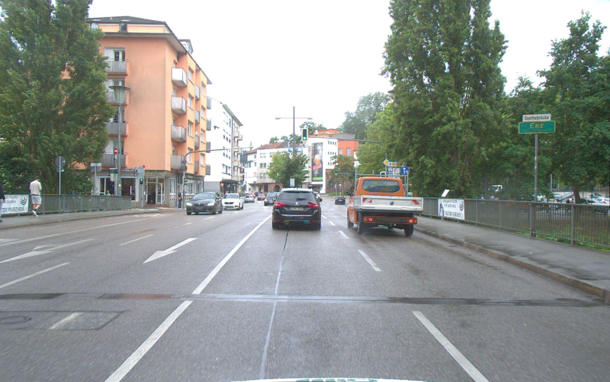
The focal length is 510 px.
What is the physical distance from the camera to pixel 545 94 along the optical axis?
40840 millimetres

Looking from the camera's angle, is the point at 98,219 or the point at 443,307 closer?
the point at 443,307

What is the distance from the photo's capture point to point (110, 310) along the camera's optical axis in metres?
6.21

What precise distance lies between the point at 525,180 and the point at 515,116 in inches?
184

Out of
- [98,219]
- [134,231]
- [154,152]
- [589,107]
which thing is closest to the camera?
[134,231]

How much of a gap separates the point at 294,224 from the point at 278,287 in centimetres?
1191

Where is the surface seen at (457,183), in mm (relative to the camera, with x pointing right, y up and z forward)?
(10839, 302, 37614)

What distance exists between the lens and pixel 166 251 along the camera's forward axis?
37.3ft

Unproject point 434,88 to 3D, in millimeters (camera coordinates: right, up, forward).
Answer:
(8828, 6704, 36479)

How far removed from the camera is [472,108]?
37.3 m

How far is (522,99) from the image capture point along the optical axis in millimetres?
39604

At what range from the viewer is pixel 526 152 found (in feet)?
125

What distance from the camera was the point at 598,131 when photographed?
36690 millimetres

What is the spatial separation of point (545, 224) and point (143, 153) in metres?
42.9

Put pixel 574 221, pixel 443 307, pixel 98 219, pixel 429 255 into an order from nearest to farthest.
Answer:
pixel 443 307, pixel 429 255, pixel 574 221, pixel 98 219

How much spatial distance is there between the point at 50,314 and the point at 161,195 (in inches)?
1892

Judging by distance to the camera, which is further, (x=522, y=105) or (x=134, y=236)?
(x=522, y=105)

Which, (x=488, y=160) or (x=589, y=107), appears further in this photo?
(x=488, y=160)

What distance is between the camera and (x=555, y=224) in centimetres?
1401

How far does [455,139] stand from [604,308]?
108 ft

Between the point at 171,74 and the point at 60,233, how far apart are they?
130 feet

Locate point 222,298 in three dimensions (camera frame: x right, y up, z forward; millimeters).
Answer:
(-1211, -1453, 7085)

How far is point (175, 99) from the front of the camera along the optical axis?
5302cm
